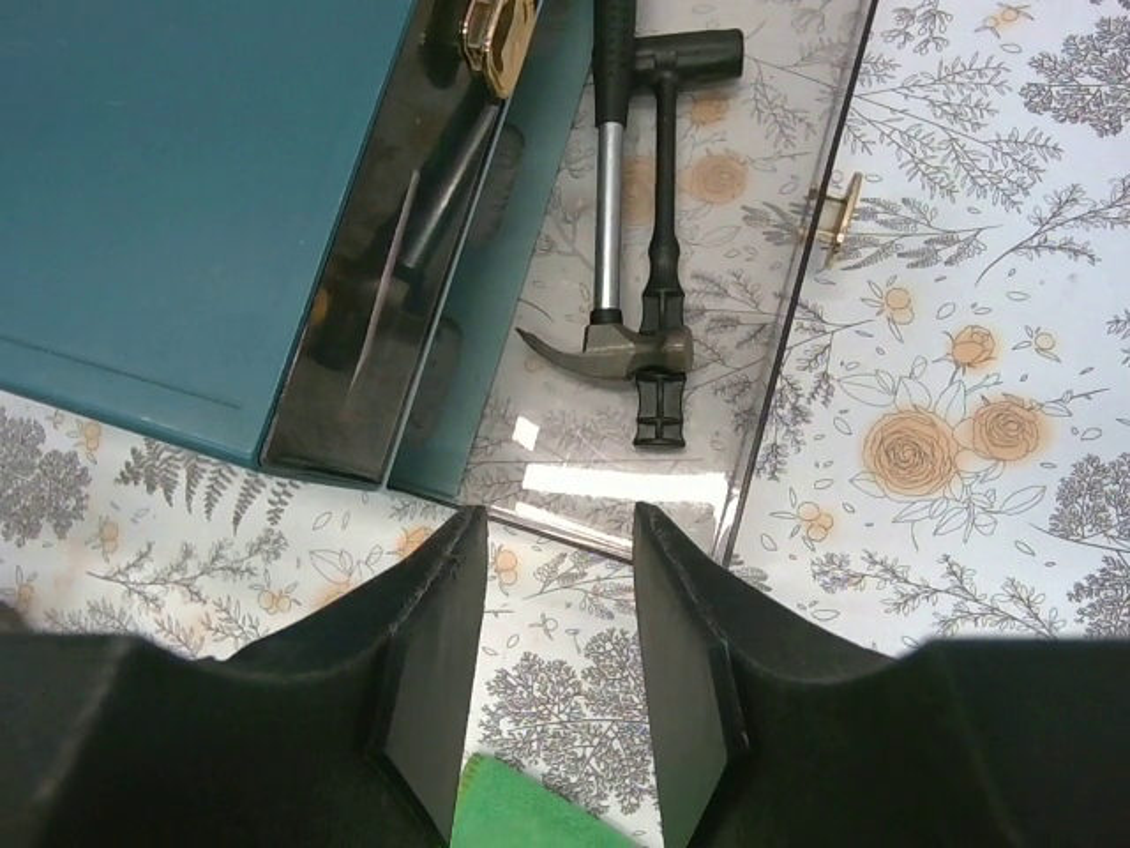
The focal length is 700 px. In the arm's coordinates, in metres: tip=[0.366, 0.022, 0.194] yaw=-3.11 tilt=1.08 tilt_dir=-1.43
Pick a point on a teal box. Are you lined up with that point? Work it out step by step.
Teal box: at (276, 204)
Where the gripper would land if lowered vertically: (638, 549)
Offset right in the image: about -0.088 m
Offset up in the image: about 0.094 m
Image right, in the arm's axes = (cos(yaw), sin(yaw)) = (cos(-3.11), sin(-3.11)) = (-1.000, -0.032)
Image up, in the arm's axes = (-sin(yaw), cos(yaw)) = (0.032, -1.000)
Move = offset right * image right + offset up * image up = -0.088 * (-1.000, -0.032) + 0.094 * (0.032, -1.000) = (0.091, -0.091) m
Target = tip + move = (0.366, 0.022) + (0.091, -0.091) = (0.457, -0.069) m
Length of the move = sqrt(0.091^2 + (-0.091)^2) = 0.129 m
Lined up (within 0.02 m)? 0.129 >= 0.02, so no
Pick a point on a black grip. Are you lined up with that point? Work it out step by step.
Black grip: at (661, 387)
Where the gripper would land if lowered vertically: (638, 549)
Offset right in the image: about 0.013 m
Offset up in the image: about 0.072 m
Image right, in the arm's axes = (cos(yaw), sin(yaw)) = (cos(-3.11), sin(-3.11)) = (-1.000, -0.032)
Image up, in the arm's axes = (-sin(yaw), cos(yaw)) = (0.032, -1.000)
Move = offset right * image right + offset up * image up = 0.013 * (-1.000, -0.032) + 0.072 * (0.032, -1.000) = (-0.011, -0.072) m
Target = tip + move = (0.366, 0.022) + (-0.011, -0.072) = (0.355, -0.050) m
Length of the move = sqrt((-0.011)^2 + (-0.072)^2) = 0.073 m
Lined up (within 0.02 m)? 0.073 >= 0.02, so no
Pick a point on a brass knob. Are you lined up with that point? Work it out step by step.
Brass knob: at (497, 25)
Where the gripper would land if lowered vertically: (638, 549)
Offset right in the image: about -0.032 m
Offset up in the image: about 0.168 m
Image right, in the arm's axes = (cos(yaw), sin(yaw)) = (cos(-3.11), sin(-3.11)) = (-1.000, -0.032)
Image up, in the arm's axes = (-sin(yaw), cos(yaw)) = (0.032, -1.000)
Move = offset right * image right + offset up * image up = -0.032 * (-1.000, -0.032) + 0.168 * (0.032, -1.000) = (0.037, -0.167) m
Target = tip + move = (0.366, 0.022) + (0.037, -0.167) = (0.403, -0.145) m
Length of the move = sqrt(0.037^2 + (-0.167)^2) = 0.171 m
Lined up (within 0.02 m)? 0.171 >= 0.02, so no
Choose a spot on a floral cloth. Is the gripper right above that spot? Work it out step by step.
Floral cloth: at (940, 493)
Where the gripper would land if lowered vertically: (638, 549)
Offset right in the image: about 0.133 m
Offset up in the image: about 0.024 m
Image right, in the arm's axes = (cos(yaw), sin(yaw)) = (cos(-3.11), sin(-3.11)) = (-1.000, -0.032)
Image up, in the arm's axes = (-sin(yaw), cos(yaw)) = (0.032, -1.000)
Move = offset right * image right + offset up * image up = 0.133 * (-1.000, -0.032) + 0.024 * (0.032, -1.000) = (-0.132, -0.028) m
Target = tip + move = (0.366, 0.022) + (-0.132, -0.028) = (0.234, -0.006) m
Length of the move = sqrt((-0.132)^2 + (-0.028)^2) = 0.135 m
Lined up (within 0.02 m)? 0.135 >= 0.02, so no
